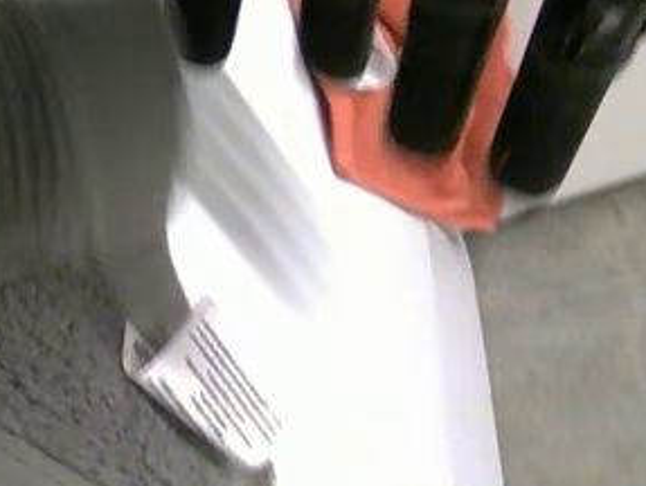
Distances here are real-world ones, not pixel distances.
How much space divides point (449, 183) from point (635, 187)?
10.64 inches

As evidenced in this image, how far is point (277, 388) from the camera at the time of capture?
0.350 metres

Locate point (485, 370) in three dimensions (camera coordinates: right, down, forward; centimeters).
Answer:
(14.0, 11.4, 80.6)

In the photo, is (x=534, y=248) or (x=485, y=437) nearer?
(x=485, y=437)

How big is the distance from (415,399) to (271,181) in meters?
0.191

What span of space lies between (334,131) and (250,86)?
9.6 cm

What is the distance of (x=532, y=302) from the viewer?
33.54 inches

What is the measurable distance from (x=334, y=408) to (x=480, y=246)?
21.26 inches

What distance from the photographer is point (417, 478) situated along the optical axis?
1.633ft

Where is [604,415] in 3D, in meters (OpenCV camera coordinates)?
(0.226, 0.141, 0.751)

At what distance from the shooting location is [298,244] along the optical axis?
1.396ft

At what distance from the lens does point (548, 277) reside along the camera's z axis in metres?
0.862

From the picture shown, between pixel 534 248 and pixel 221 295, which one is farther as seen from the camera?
pixel 534 248

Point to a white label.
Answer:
(203, 383)

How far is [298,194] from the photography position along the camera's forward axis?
17.57 inches

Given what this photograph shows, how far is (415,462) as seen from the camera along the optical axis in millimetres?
502

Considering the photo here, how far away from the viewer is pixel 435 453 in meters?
0.552
